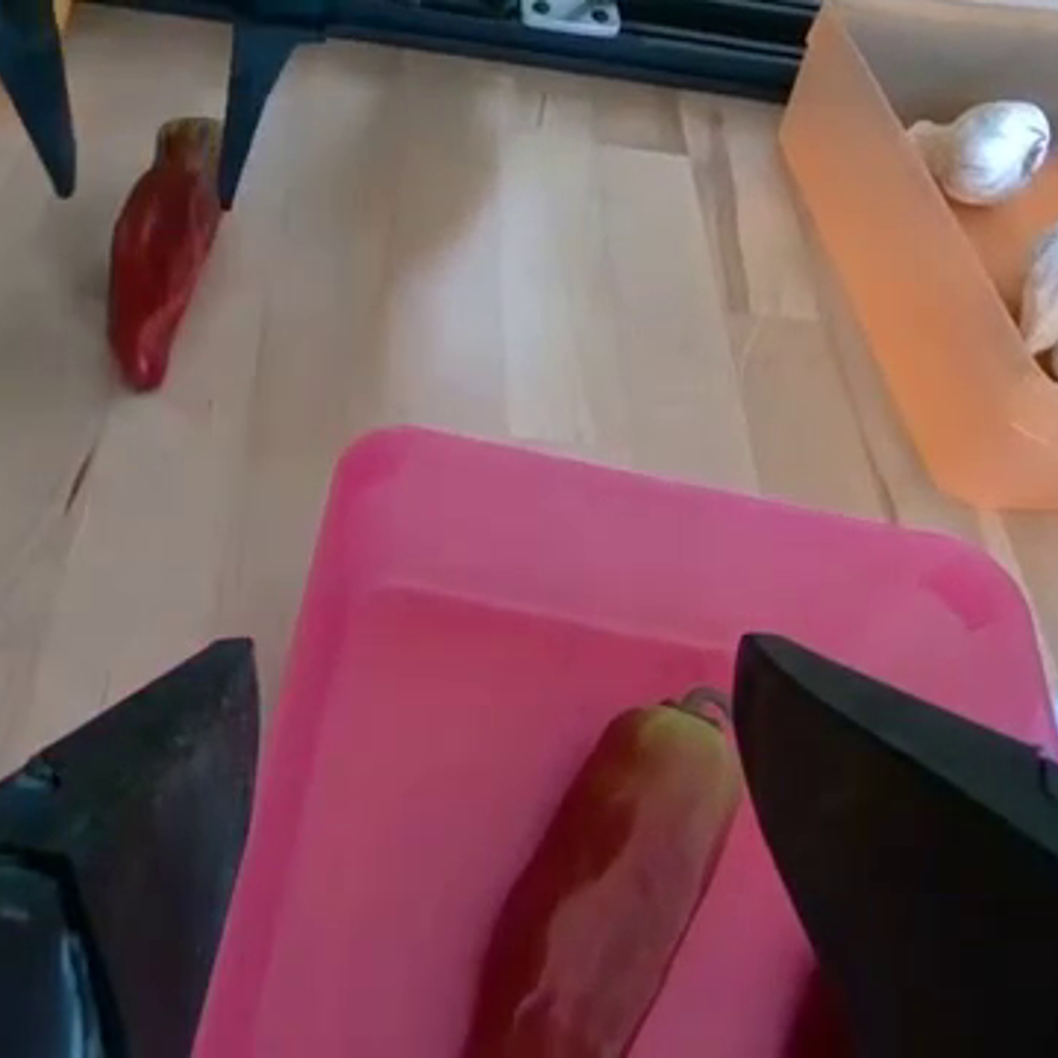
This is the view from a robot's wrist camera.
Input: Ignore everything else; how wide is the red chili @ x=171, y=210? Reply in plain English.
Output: For the red chili @ x=171, y=210, the width is 0.031 m.
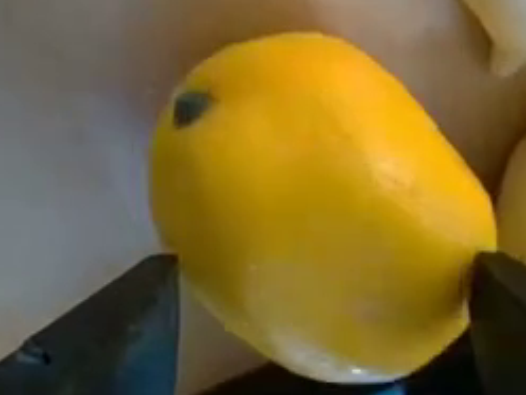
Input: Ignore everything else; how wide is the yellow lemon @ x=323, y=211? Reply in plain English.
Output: For the yellow lemon @ x=323, y=211, the width is 0.060 m.
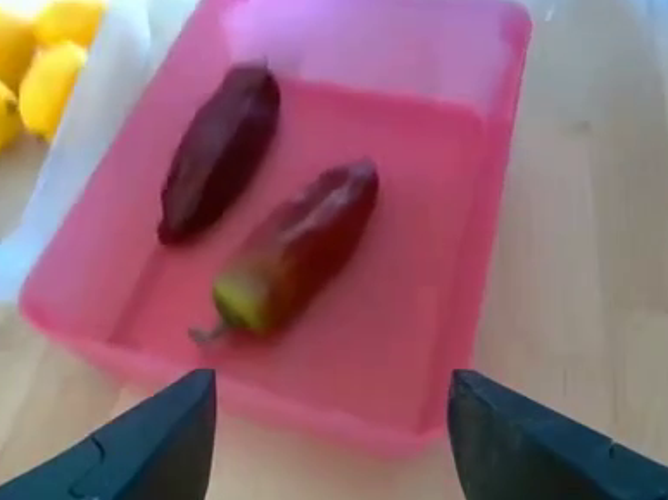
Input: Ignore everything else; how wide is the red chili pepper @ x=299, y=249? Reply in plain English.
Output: For the red chili pepper @ x=299, y=249, the width is 0.045 m.
